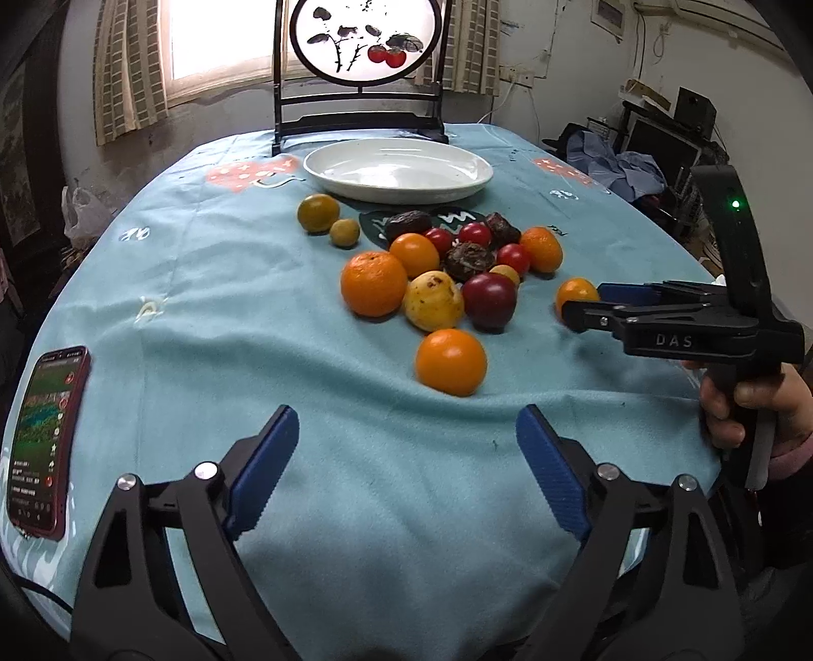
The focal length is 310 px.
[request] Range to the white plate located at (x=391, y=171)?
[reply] 41.8 centimeters
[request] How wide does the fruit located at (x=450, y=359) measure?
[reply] 3.9 centimeters
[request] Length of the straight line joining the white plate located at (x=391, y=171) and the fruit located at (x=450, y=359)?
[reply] 35.7 centimeters
